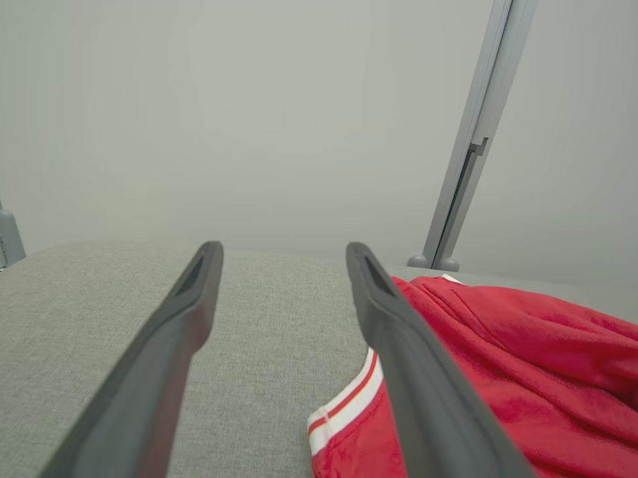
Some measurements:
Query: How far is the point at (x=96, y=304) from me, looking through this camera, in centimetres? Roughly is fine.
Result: 30 cm
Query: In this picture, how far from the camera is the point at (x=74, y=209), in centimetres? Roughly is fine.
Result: 69 cm
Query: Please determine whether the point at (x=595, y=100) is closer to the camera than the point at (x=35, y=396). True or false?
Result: false
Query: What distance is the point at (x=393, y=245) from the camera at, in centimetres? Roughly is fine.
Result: 73 cm
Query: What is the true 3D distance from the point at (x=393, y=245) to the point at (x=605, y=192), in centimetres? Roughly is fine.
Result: 42 cm
